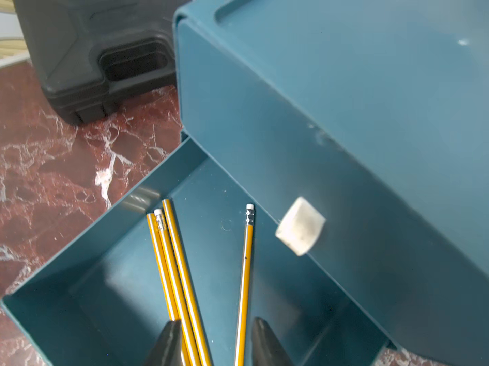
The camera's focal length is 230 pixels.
> For pointing straight at the yellow pencil near column 240, row 343, is the needed shift up or down in the camera frame?
down
> Along the gripper's pointing direction, how far is the fingertip plane from the yellow pencil near column 240, row 343 (cm)?
around 5.6 cm
> Tell the distance of the fingers tips to the bottom drawer near column 88, row 309. Use cm.
around 14.5 cm
